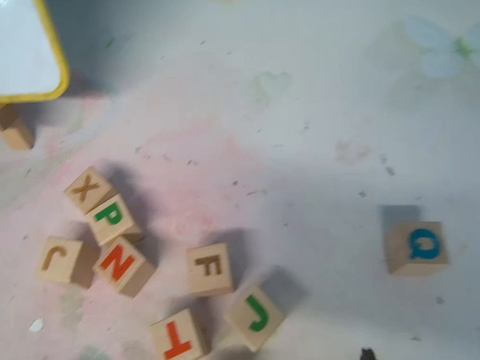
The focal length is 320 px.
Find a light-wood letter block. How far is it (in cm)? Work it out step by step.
Location: (180, 346)
Edge pixels: (155, 351), (199, 330)
Apparent span = √((199 − 155)² + (351 − 330)²) = 49 px
Real span ≈ 3.1 cm
Depth = focal length × real span ÷ apparent span = 320 × 3.1 ÷ 49 = 20.2 cm
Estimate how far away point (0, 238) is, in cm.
28.5
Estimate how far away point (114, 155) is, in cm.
30.8
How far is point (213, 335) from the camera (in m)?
0.237
